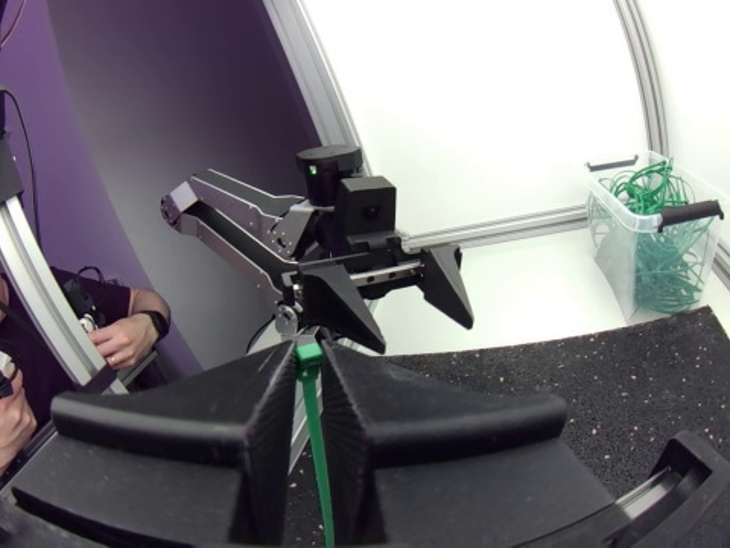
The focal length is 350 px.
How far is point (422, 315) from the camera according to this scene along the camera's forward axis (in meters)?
0.60

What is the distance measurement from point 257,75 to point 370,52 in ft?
5.81

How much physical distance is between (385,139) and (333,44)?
24.6cm

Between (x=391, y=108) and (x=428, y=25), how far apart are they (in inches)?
8.19

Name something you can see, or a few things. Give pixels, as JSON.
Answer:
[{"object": "bin", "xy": [656, 242]}]

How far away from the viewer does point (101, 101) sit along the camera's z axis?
980mm

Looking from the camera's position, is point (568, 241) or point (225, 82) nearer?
point (568, 241)

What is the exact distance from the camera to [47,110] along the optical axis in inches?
31.71

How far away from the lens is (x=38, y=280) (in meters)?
0.16

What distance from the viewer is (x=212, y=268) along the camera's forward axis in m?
1.56

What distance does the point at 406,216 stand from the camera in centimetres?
81.1

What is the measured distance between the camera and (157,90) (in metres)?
1.26

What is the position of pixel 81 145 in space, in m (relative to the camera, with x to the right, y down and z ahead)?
(-1.059, -0.487, 0.916)

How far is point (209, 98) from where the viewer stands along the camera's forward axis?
157.7 centimetres

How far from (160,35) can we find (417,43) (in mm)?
1523

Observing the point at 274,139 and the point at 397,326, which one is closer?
the point at 397,326

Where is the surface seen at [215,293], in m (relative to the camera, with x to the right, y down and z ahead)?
(-0.721, 0.098, 1.566)

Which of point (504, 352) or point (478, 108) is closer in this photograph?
point (504, 352)
